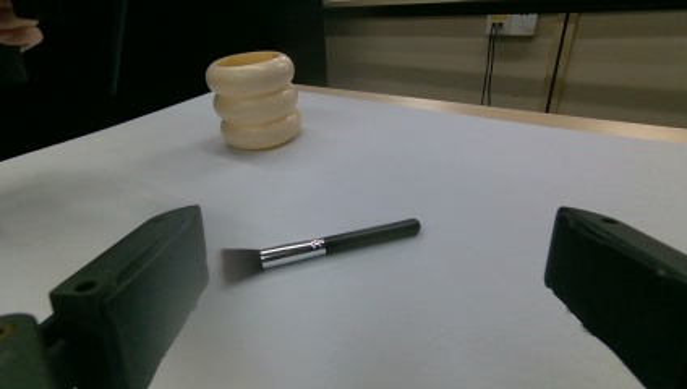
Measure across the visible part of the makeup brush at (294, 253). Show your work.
Real span ≈ 14.0 cm
Opposite edges: (225, 265), (415, 233)
Span in the image = √((415 - 225)² + (265 - 233)²) = 193 px
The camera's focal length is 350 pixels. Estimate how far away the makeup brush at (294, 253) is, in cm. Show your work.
Depth = focal length · real span / span in the image = 350 · 14.0 / 193 = 25.4 cm
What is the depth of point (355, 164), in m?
0.369
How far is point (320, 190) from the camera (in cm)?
33.1
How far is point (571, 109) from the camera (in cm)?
134.6
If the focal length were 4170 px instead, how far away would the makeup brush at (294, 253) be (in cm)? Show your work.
Depth = focal length · real span / span in the image = 4170 · 14.0 / 193 = 302.5 cm
